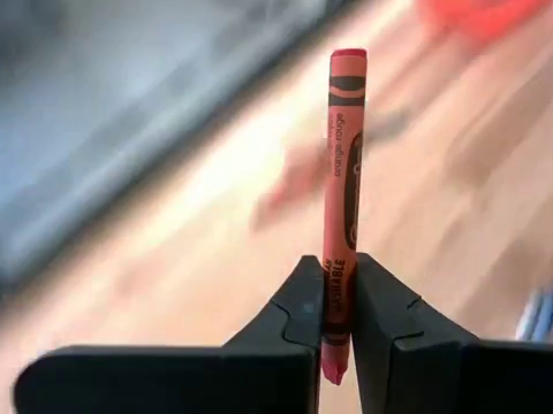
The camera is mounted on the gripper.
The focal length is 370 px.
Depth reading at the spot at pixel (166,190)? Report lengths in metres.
0.412
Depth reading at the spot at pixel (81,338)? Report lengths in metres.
0.348
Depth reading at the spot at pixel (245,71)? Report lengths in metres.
0.457
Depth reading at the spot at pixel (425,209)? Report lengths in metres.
0.324
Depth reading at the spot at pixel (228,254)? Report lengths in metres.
0.352
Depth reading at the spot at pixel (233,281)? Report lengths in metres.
0.337
